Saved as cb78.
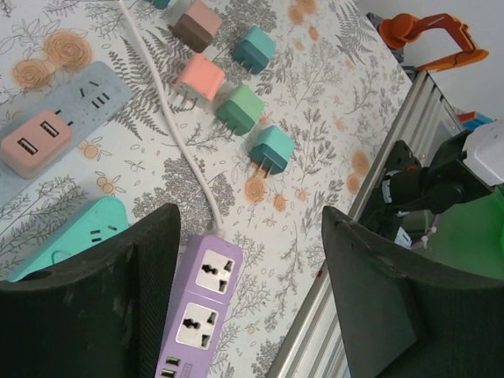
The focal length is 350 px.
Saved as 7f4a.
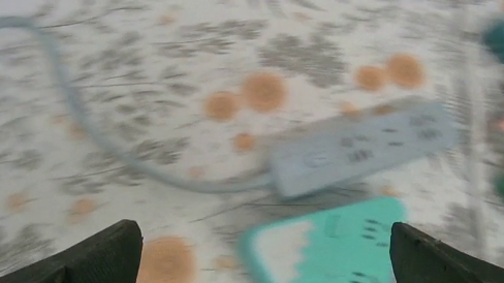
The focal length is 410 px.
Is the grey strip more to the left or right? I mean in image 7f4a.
right

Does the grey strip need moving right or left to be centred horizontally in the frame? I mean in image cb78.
right

